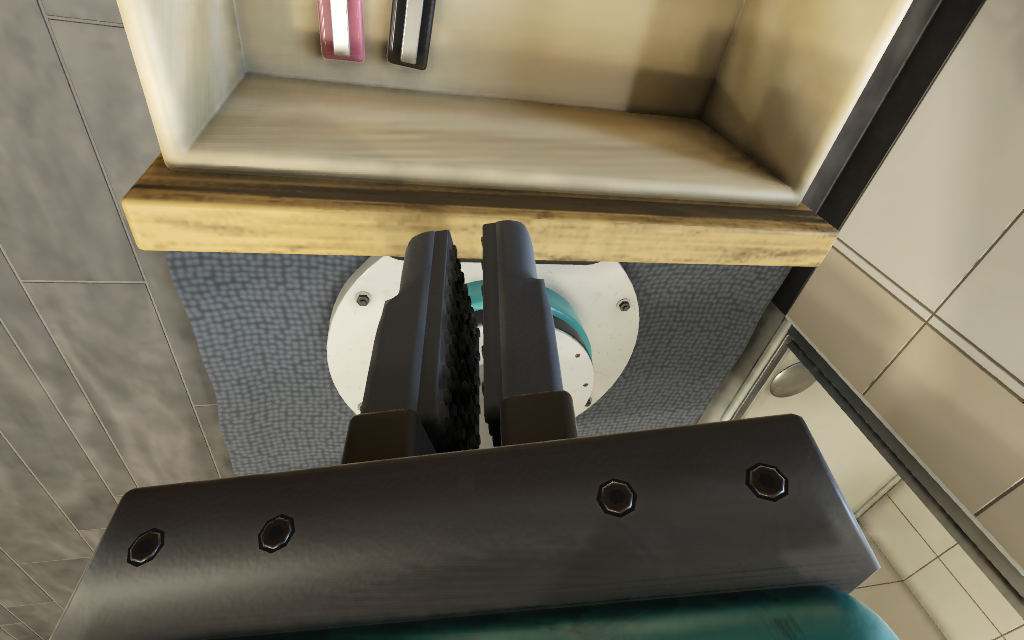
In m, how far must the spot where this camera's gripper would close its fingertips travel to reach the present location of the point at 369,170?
0.05

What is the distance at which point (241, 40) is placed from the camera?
0.19 metres

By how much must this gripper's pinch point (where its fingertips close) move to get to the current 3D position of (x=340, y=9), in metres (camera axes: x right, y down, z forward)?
(-0.053, -0.102, 0.049)

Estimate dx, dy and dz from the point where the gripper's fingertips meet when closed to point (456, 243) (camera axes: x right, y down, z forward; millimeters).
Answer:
(-9, -14, 23)

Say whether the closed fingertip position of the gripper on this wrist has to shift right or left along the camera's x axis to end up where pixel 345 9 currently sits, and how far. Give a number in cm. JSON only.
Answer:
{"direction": "left", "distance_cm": 5.2}

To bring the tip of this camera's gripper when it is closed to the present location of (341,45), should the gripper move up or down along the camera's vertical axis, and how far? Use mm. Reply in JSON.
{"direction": "up", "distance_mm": 93}

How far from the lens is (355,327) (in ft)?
2.56

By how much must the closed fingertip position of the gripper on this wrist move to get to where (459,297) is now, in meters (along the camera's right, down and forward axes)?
(-0.004, 0.004, -0.013)

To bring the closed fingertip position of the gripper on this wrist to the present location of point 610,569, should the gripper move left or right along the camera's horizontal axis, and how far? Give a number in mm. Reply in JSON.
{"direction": "right", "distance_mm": 19}

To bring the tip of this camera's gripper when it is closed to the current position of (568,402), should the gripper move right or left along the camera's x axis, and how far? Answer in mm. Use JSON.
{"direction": "right", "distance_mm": 17}

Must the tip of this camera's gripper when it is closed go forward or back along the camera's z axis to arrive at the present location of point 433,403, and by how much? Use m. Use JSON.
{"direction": "back", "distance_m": 0.047}

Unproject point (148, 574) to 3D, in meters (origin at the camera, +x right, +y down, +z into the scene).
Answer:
(-0.045, 0.032, 0.063)

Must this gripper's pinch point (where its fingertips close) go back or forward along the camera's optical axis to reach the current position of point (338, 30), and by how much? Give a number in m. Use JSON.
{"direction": "forward", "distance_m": 0.053}

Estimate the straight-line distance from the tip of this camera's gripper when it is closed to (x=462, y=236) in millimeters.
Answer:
28

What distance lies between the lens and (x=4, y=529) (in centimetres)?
100.5

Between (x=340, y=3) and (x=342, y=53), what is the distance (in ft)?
0.05

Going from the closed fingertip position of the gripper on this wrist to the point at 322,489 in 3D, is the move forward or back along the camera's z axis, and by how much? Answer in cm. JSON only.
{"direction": "back", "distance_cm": 6.3}

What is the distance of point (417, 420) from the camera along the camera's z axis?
0.08 metres
